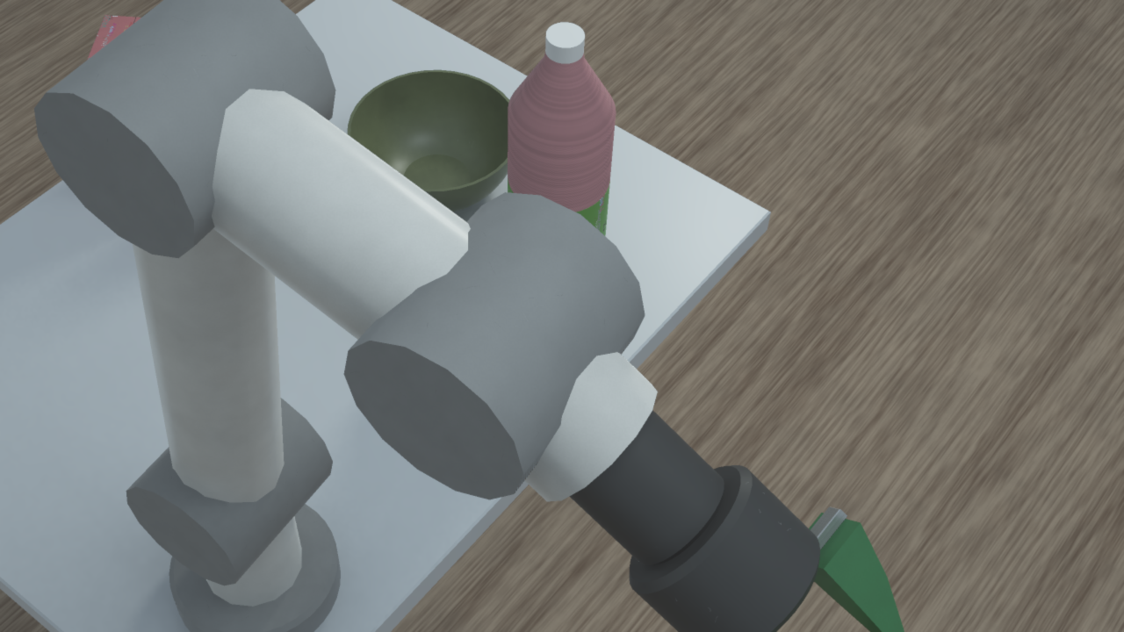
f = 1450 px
Question: does the camera sit more than 300 cm from the bowl seen at (437, 132)
True or false?
Answer: False.

Question: Is the surface at (808, 570) nearer to the camera than the surface at (1026, 128), or the other way round?
Answer: surface at (808, 570)

Question: How far from the surface at (404, 628) is the bowl seen at (437, 132)? [centimetres] Just the number.
Answer: 69

